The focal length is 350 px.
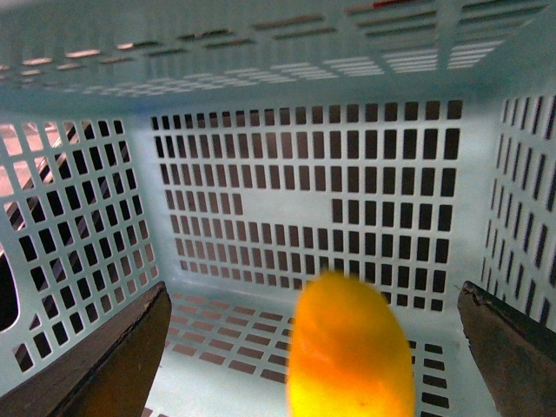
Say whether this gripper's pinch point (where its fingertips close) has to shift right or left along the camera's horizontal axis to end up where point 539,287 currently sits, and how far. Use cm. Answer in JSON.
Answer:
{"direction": "right", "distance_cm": 11.9}

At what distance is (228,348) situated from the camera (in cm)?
30.5

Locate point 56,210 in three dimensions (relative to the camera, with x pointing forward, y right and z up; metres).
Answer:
(0.289, -0.187, 0.002)

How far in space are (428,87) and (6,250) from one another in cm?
31.7

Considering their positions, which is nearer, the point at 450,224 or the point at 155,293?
the point at 155,293

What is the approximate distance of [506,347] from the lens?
0.261 feet

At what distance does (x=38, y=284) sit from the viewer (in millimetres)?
278

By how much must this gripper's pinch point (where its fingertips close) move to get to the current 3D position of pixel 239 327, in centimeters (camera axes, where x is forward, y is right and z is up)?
(22.7, -4.5, -8.7)

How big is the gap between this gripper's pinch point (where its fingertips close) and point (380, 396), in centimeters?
10.6

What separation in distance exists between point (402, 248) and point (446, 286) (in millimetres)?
45

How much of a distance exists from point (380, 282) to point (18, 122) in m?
0.31

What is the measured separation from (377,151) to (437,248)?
0.09 m

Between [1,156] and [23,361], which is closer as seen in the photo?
[1,156]

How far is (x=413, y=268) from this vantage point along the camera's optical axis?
0.934ft

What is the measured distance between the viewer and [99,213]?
313mm

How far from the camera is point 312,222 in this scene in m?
0.31

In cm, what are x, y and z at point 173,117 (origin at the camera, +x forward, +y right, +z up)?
(32.5, -9.9, 8.9)

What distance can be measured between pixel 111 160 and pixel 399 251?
0.28 meters

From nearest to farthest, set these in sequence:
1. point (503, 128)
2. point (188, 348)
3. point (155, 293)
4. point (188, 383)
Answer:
point (155, 293), point (503, 128), point (188, 383), point (188, 348)

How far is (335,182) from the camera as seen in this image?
0.28 m

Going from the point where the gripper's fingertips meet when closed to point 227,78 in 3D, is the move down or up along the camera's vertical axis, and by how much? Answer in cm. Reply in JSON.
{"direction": "up", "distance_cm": 10.3}

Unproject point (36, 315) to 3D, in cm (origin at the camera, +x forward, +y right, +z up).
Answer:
(27.0, -19.0, -8.1)

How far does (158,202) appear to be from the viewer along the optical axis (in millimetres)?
365

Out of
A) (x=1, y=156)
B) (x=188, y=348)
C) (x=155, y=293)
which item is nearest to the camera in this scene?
(x=155, y=293)

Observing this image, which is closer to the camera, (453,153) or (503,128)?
(503,128)

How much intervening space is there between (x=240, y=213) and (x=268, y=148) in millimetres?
72

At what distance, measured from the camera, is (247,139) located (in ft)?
0.99
